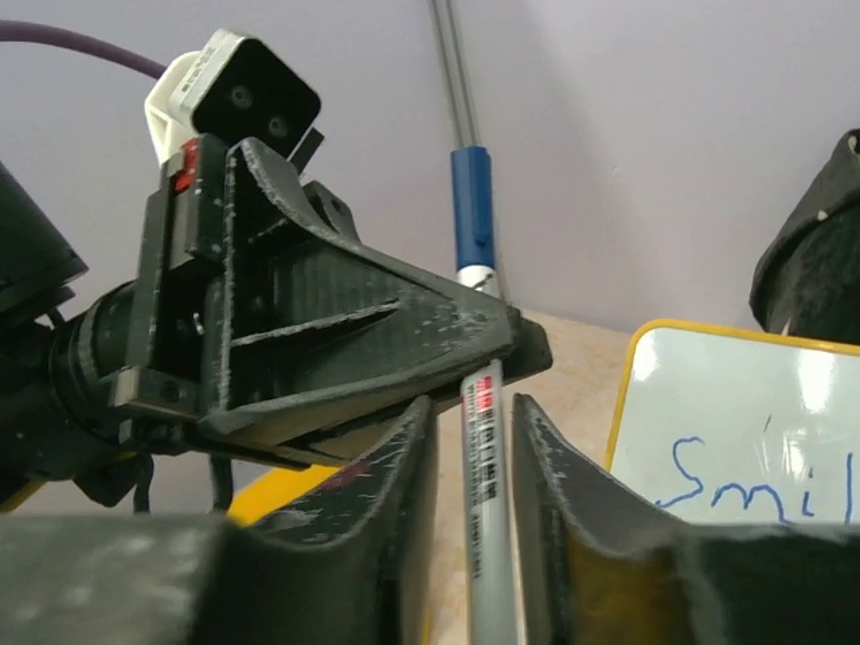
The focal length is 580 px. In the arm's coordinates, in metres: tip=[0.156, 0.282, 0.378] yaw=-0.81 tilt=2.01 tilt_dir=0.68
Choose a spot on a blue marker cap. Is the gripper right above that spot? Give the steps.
Blue marker cap: at (469, 157)
Going straight down, the gripper lands at: (476, 406)
Error right in the image ≈ 0.007 m
Error up in the image ≈ 0.050 m
Image right, in the arm's axes = (cos(yaw), sin(yaw)) = (cos(-0.81), sin(-0.81)) = (0.689, -0.724)
Image up, in the arm's axes = (-sin(yaw), cos(yaw)) = (0.724, 0.689)
Move = error right × image right + error up × image up = 0.007 × (0.689, -0.724) + 0.050 × (0.724, 0.689) = (0.041, 0.029) m
Goal = tip + move = (0.156, 0.282) + (0.041, 0.029) = (0.197, 0.311) m
Distance to move = √(0.041² + 0.029²) = 0.050 m
Lined up (within 0.02 m)? 0.050 ≥ 0.02, so no
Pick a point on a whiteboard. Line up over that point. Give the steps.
Whiteboard: at (778, 429)
Going straight down, the gripper lands at: (476, 406)
Error right in the image ≈ 0.159 m
Error up in the image ≈ 0.179 m (measured in the arm's xy plane; from this camera angle, the point appears below the landing spot)
Image right, in the arm's axes = (cos(yaw), sin(yaw)) = (cos(-0.81), sin(-0.81)) = (0.689, -0.724)
Image up, in the arm's axes = (-sin(yaw), cos(yaw)) = (0.724, 0.689)
Move = error right × image right + error up × image up = 0.159 × (0.689, -0.724) + 0.179 × (0.724, 0.689) = (0.239, 0.008) m
Goal = tip + move = (0.156, 0.282) + (0.239, 0.008) = (0.395, 0.290) m
Distance to move = √(0.239² + 0.008²) = 0.239 m
Lined up already (within 0.02 m)? 0.239 ≥ 0.02, so no
